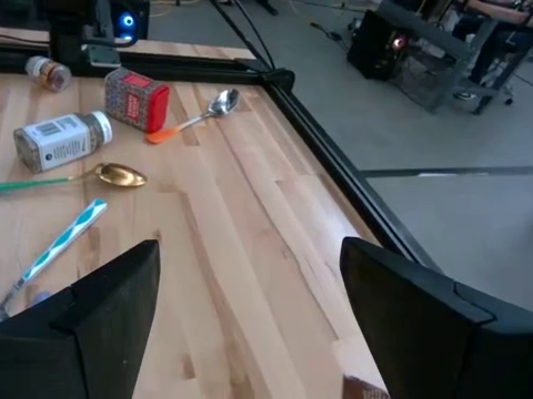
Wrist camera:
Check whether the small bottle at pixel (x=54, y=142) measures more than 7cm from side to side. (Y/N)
N

